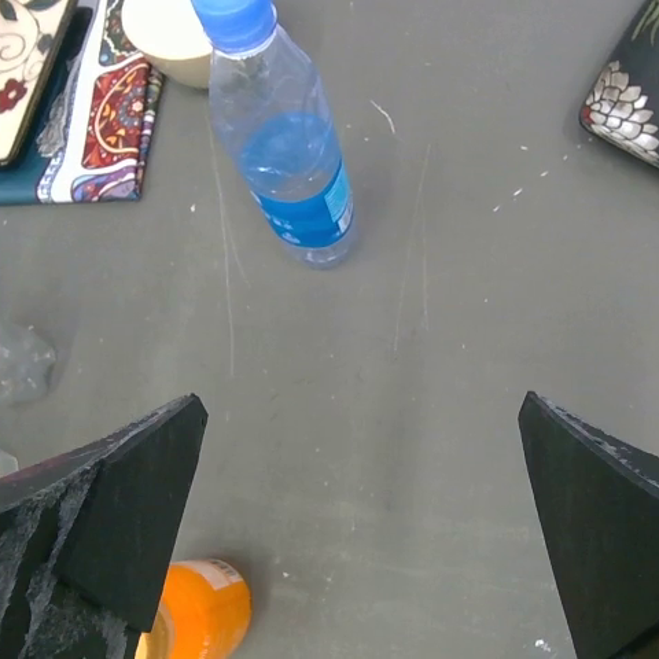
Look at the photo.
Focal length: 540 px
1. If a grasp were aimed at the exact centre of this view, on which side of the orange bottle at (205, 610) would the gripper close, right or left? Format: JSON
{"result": "right"}
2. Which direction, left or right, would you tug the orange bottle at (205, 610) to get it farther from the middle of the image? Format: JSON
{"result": "left"}
